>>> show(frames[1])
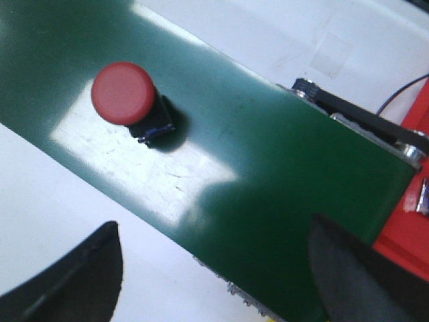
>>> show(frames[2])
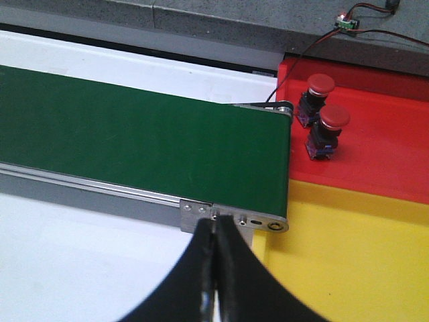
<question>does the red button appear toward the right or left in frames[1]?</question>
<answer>left</answer>
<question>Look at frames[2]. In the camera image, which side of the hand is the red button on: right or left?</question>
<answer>right</answer>
